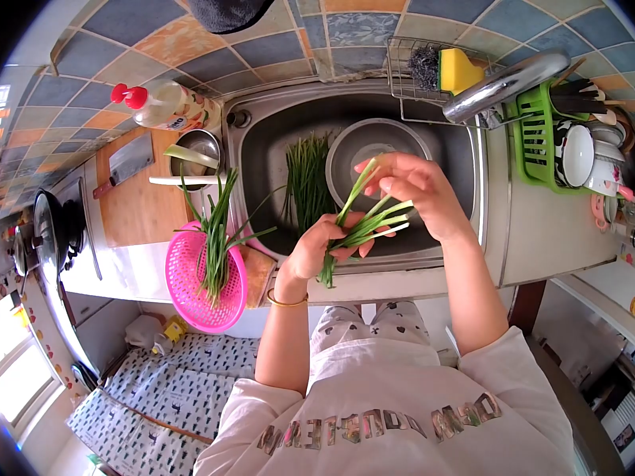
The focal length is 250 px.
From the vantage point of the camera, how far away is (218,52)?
266 millimetres

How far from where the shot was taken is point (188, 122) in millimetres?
376

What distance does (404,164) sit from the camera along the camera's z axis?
0.250 metres

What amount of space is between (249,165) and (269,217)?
155 mm

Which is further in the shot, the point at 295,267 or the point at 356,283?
the point at 356,283

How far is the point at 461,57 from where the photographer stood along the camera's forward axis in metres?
0.220

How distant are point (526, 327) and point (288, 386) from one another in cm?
195.8

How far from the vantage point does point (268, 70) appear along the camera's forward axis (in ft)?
1.193

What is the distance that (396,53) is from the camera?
29.4 cm

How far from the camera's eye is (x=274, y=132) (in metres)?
0.594

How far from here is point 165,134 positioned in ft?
1.498

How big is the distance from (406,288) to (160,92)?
25.07 inches

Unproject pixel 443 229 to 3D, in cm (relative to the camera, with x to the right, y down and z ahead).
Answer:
(13.5, -1.0, 24.0)

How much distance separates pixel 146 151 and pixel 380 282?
64.6cm

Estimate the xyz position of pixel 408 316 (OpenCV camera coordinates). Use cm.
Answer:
(23.9, 20.8, 59.3)

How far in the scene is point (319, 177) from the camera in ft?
2.005

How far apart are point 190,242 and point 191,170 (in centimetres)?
16.1

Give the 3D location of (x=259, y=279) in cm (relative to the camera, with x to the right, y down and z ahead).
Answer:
(-12.8, 9.2, 52.5)

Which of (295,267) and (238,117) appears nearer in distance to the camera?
(295,267)

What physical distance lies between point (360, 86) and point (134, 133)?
1.852 feet

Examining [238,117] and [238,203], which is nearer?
[238,117]

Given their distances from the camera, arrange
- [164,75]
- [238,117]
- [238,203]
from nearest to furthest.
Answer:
[164,75], [238,117], [238,203]

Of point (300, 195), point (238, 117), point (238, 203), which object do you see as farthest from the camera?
point (300, 195)
